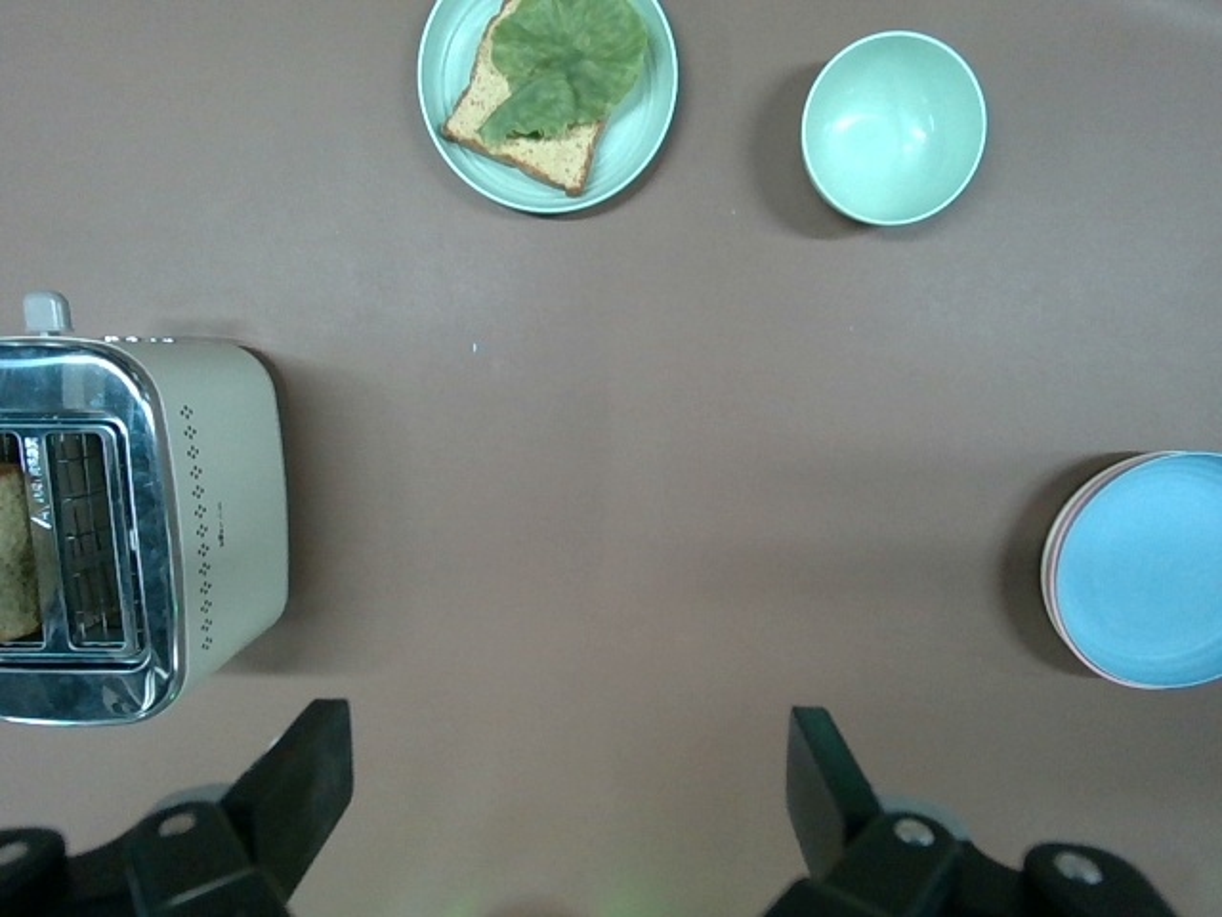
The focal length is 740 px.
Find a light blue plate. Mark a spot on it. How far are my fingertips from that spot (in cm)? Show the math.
Where the fingertips would meet: pixel (570, 746), depth: about 16.4 cm
Light blue plate: pixel (1135, 549), depth: about 61.7 cm
Forward = object depth - fingertip depth = 61.7 - 16.4 = 45.3 cm
Right of the fingertips: about 44.6 cm
Down from the fingertips: about 0.7 cm
Straight-line distance = sqrt(forward^2 + right^2 + down^2) = sqrt(45.3^2 + 44.6^2 + 0.7^2) = 63.6 cm
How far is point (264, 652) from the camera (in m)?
0.651
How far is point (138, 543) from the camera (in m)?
0.460
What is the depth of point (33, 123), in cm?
58.6
